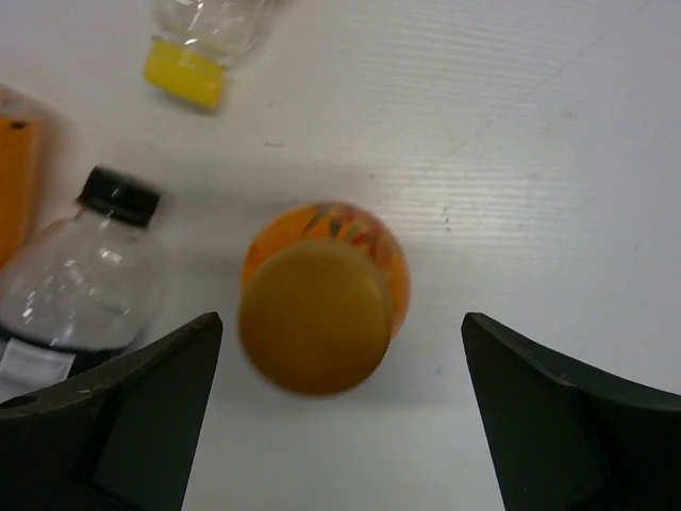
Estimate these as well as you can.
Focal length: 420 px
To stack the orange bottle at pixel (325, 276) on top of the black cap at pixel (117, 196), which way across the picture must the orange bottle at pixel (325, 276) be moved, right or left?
left
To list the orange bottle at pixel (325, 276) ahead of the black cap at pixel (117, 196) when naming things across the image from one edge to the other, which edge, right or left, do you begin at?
right
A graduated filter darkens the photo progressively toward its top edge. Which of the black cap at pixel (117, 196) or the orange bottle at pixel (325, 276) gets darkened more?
the black cap
